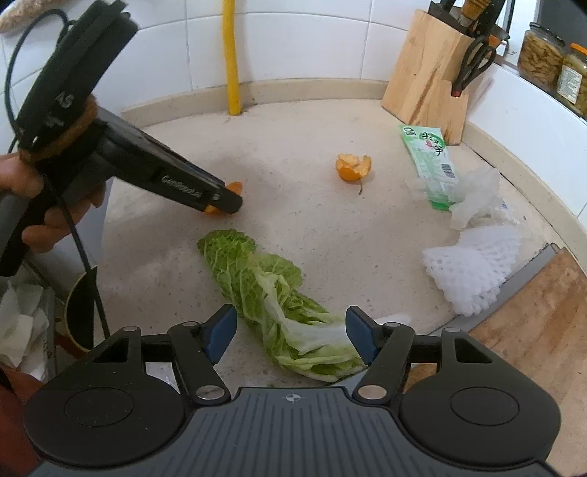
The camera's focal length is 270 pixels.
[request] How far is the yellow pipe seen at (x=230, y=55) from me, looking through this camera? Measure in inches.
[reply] 13.1 inches
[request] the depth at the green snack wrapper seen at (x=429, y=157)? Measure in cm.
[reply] 32.5 centimetres
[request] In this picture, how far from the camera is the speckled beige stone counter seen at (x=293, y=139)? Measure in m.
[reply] 0.344 metres
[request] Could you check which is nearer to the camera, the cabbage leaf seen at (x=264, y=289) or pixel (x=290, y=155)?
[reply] the cabbage leaf seen at (x=264, y=289)
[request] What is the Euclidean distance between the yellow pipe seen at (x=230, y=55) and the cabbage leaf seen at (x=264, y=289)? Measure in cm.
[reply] 38.6 centimetres
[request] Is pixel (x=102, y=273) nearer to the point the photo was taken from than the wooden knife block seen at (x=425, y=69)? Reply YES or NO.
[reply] YES
